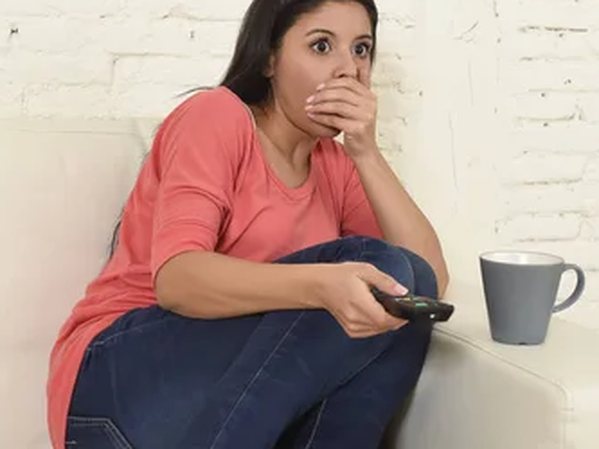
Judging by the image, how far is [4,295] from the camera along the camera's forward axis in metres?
1.92

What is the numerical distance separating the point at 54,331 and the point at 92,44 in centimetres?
60

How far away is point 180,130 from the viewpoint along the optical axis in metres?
1.86

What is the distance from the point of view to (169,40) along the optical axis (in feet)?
7.75

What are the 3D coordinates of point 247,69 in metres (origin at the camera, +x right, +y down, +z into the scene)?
(-0.08, -0.22, 1.97)

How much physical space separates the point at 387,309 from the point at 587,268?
1.19 m

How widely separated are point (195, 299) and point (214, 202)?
0.51ft

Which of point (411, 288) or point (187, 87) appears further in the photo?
point (187, 87)

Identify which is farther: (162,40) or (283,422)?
(162,40)

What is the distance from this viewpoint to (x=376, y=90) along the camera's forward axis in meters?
2.50

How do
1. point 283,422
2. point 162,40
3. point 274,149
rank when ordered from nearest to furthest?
1. point 283,422
2. point 274,149
3. point 162,40

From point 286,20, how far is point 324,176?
252 millimetres

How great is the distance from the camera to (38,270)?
1.94 meters

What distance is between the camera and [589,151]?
264 centimetres

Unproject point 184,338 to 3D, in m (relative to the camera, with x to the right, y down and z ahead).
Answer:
(-0.15, 0.15, 1.73)

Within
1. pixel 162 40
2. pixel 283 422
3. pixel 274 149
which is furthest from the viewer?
pixel 162 40

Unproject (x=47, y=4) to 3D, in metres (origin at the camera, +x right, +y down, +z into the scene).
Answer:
(-0.42, -0.37, 2.29)

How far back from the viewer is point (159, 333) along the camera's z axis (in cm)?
175

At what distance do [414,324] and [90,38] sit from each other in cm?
86

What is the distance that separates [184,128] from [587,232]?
3.54 feet

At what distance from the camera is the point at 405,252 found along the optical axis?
176cm

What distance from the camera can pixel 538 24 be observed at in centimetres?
258

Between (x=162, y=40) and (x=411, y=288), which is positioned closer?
(x=411, y=288)
